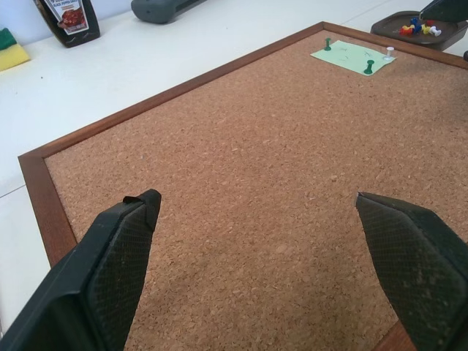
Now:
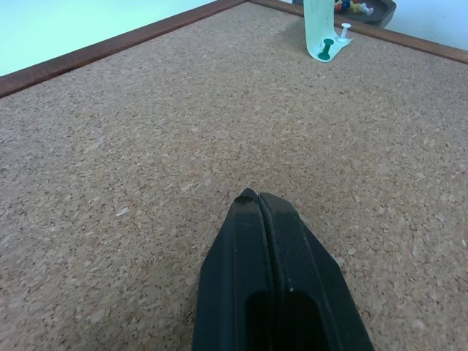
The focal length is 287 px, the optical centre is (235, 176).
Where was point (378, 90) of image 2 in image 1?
[399, 95]
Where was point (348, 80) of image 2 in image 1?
[379, 88]
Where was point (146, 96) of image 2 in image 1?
[248, 97]
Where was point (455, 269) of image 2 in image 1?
[397, 187]
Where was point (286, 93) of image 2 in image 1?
[332, 96]
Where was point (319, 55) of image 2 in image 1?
[365, 71]
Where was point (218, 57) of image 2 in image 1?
[294, 73]
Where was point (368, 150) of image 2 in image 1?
[373, 130]
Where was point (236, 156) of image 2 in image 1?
[293, 129]
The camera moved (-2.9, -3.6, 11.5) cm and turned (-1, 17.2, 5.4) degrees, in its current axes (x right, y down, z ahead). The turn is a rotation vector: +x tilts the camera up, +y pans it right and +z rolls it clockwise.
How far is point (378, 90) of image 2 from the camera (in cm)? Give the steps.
Same point in image 1: (399, 95)
Lens distortion: small
With the camera's turn undone = (399, 95) rotated by (1, -17.2, -5.4) degrees = (292, 89)
Disparity in x = 292 − 378 = -86 px
Pixels from centre = 292 − 235 = 57 px
Depth = (focal length × move right − pixels from centre × move ahead) / disparity = (287 × (-2.9) − 57 × 11.5) / (-86) = (-832.3 − 655.5) / (-86) = -1487.8 / (-86) = 17.3 cm
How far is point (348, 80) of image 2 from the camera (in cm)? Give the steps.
Same point in image 1: (379, 88)
Lens distortion: small
With the camera's turn undone = (379, 88) rotated by (1, -17.2, -5.4) degrees = (275, 83)
Disparity in x = 275 − 348 = -73 px
Pixels from centre = 275 − 235 = 40 px
Depth = (focal length × move right − pixels from centre × move ahead) / disparity = (287 × (-2.9) − 40 × 11.5) / (-73) = (-832.3 − 460) / (-73) = -1292.3 / (-73) = 17.7 cm
